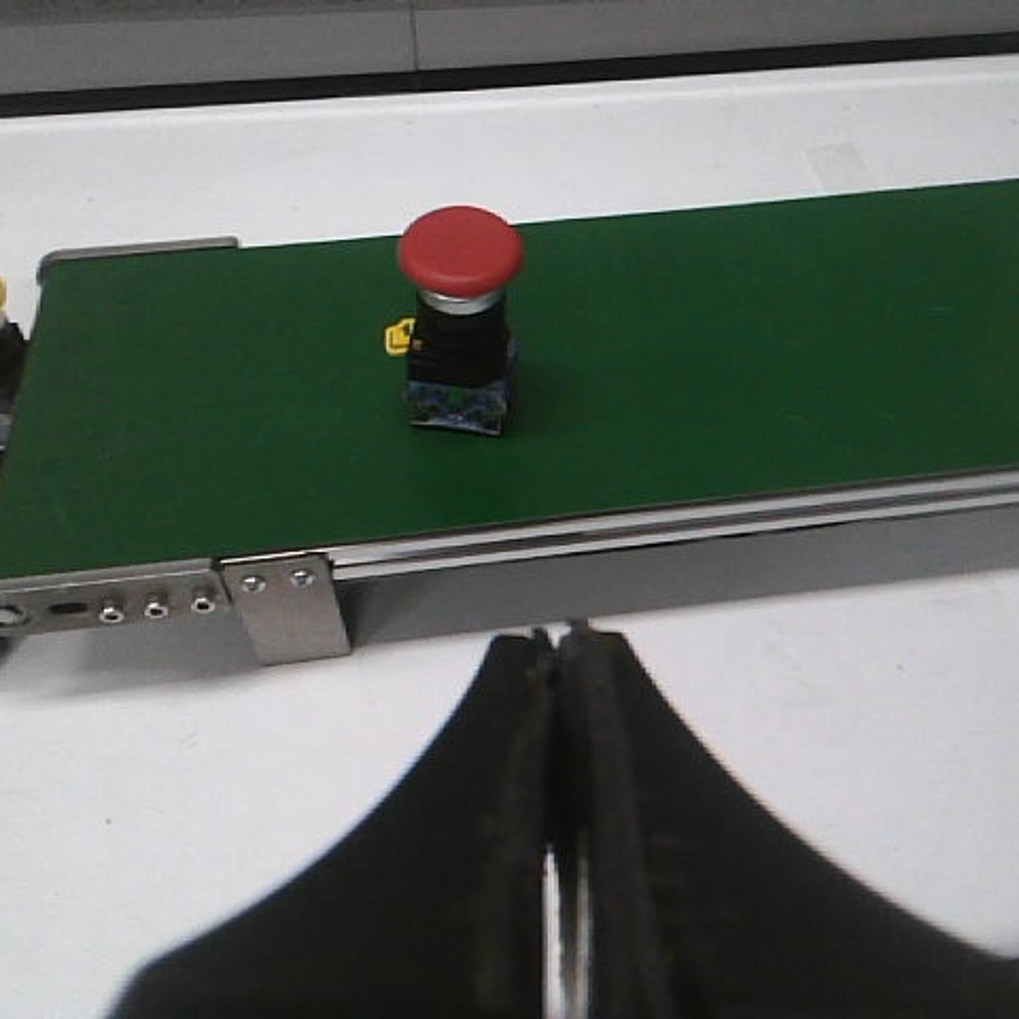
<question>For my lab report, what is the width of the red button?</question>
<answer>3.8 cm</answer>
<question>Please compute the straight-line distance between the green conveyor belt at pixel 735,351 and the red button at pixel 461,253.</question>
<answer>12.3 cm</answer>
